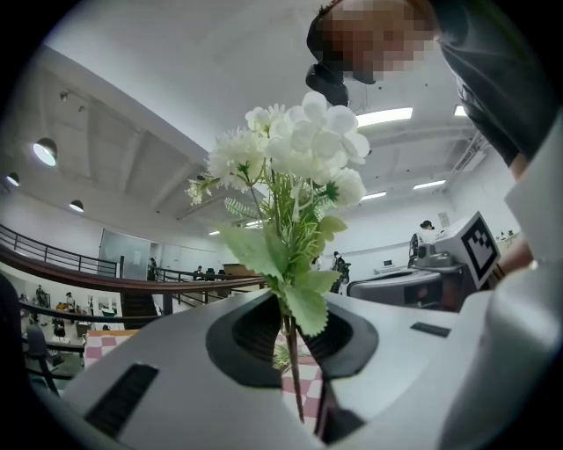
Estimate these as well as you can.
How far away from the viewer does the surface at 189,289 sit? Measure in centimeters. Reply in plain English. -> Relative to the camera, the surface at 189,289 sits at a depth of 79 centimetres.
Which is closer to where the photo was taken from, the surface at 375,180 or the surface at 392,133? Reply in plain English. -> From the camera's viewpoint, the closer of the surface at 375,180 and the surface at 392,133 is the surface at 392,133.
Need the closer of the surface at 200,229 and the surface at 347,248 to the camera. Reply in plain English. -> Looking at the surface at 200,229 and the surface at 347,248, the camera sits closer to the surface at 347,248.
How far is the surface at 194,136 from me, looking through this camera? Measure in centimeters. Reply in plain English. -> The distance from the camera to the surface at 194,136 is 102 centimetres.
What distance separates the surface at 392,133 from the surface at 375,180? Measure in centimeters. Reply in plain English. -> The direct distance between the surface at 392,133 and the surface at 375,180 works out to 195 centimetres.
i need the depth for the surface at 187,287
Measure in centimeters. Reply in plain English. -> Along the camera's viewing axis, the surface at 187,287 is 79 centimetres out.
